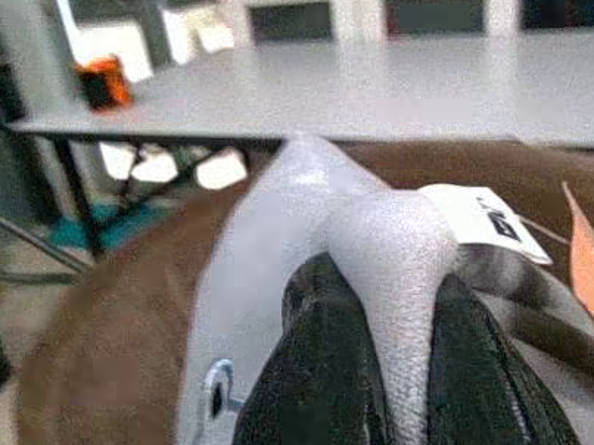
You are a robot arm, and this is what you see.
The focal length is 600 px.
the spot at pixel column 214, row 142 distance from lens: 0.866 metres
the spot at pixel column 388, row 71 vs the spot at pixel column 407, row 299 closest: The spot at pixel column 407, row 299
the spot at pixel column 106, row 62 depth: 1.038 metres
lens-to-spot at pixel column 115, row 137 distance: 0.955 metres
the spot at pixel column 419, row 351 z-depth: 0.069 metres
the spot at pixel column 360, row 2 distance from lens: 1.306 metres
